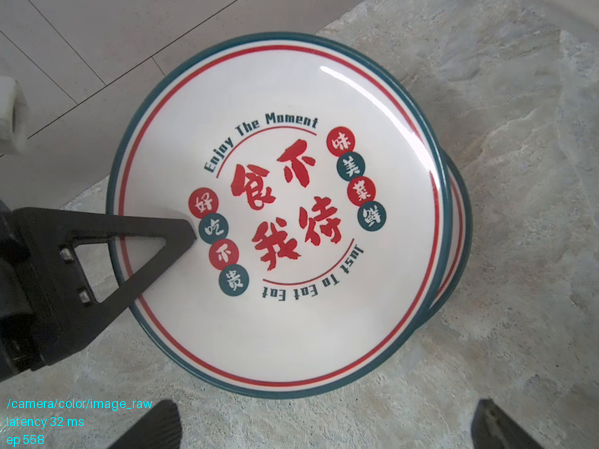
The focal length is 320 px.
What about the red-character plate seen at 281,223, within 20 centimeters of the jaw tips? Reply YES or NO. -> YES.
